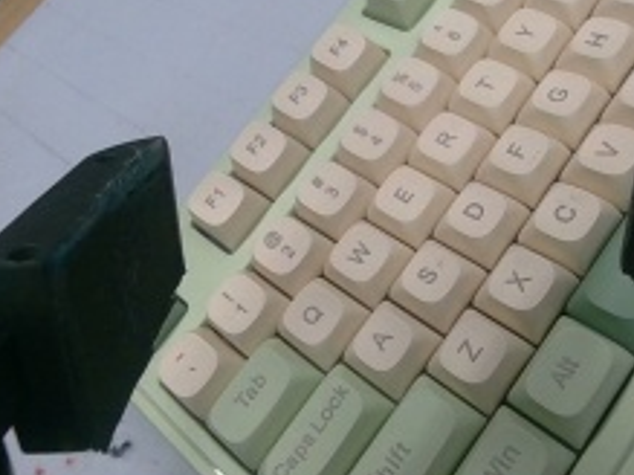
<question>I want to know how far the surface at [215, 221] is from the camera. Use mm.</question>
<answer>The depth of the surface at [215, 221] is 176 mm.</answer>
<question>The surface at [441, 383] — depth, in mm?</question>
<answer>Along the camera's viewing axis, the surface at [441, 383] is 140 mm out.</answer>
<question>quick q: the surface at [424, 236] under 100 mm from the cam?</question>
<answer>No.</answer>
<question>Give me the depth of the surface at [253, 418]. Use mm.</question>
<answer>The surface at [253, 418] is at a depth of 150 mm.</answer>
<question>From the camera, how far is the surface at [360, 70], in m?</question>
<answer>The distance between the lens and the surface at [360, 70] is 0.18 m.</answer>
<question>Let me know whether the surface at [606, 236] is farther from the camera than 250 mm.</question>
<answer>No.</answer>
